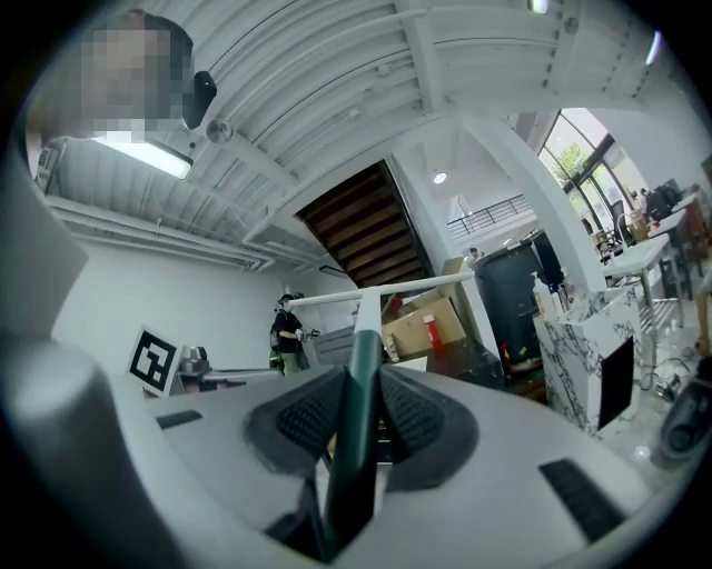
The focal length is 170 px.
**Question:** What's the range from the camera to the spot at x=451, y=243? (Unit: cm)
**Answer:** The spot at x=451, y=243 sits about 121.2 centimeters away.

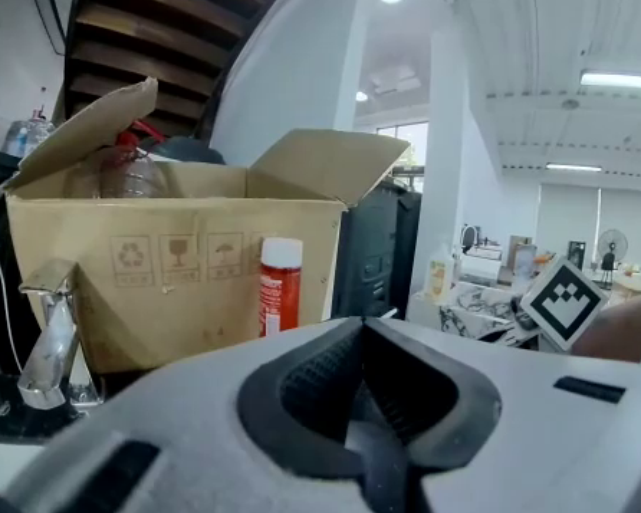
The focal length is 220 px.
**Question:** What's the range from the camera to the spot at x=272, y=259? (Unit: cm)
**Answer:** The spot at x=272, y=259 sits about 30.2 centimeters away.

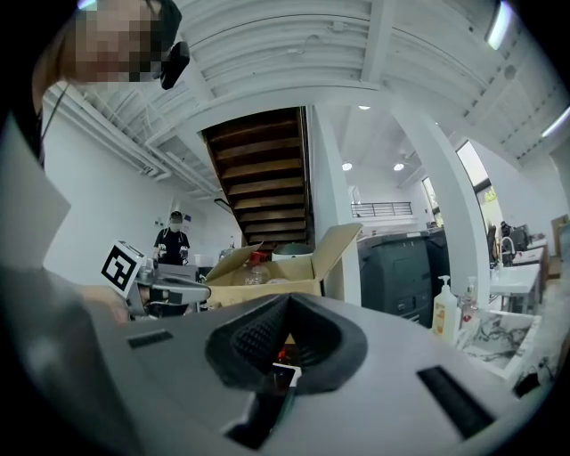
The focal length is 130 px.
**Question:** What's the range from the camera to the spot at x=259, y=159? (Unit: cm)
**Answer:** The spot at x=259, y=159 sits about 172.0 centimeters away.

